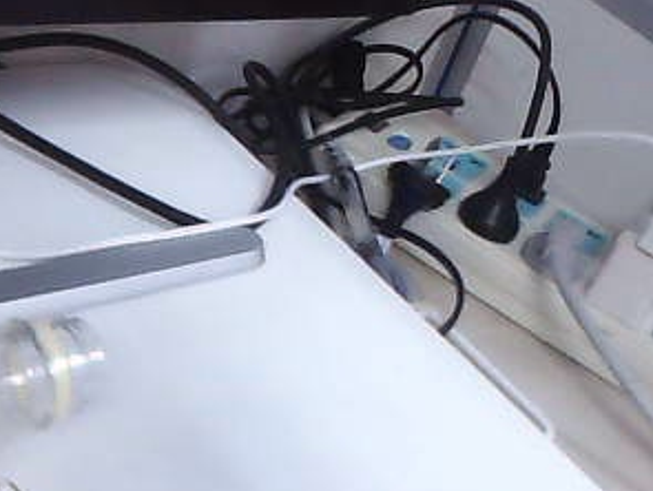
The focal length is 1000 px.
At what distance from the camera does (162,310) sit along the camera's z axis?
1.260ft

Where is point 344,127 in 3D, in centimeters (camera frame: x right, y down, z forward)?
(1.0, -6.7, 57.5)

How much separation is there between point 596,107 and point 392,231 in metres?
0.191

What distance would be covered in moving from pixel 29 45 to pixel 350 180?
0.160 m

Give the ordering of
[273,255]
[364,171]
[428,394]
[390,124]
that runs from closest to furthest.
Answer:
[428,394], [273,255], [364,171], [390,124]

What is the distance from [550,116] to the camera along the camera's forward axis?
2.013ft

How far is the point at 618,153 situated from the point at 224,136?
0.895 ft

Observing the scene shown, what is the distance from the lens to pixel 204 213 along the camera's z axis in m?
0.438

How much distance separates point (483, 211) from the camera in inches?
21.75

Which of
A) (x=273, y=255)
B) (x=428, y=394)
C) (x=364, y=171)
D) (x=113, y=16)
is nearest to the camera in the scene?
(x=113, y=16)

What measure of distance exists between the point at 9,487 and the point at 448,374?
7.07 inches

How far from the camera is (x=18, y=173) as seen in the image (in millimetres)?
419

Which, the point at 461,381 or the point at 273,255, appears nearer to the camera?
the point at 461,381

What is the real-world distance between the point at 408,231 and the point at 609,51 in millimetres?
208

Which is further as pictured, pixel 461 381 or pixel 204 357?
pixel 461 381

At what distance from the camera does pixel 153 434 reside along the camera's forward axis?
33.4cm

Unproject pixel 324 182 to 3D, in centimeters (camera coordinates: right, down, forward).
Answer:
(-0.1, -3.2, 50.8)

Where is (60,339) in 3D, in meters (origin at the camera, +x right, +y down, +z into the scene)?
(-0.077, 0.027, 0.296)

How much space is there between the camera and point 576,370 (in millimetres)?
542

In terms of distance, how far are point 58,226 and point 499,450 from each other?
192mm

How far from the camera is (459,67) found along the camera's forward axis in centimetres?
66.2

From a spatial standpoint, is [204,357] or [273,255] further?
[273,255]

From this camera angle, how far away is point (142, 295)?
388mm
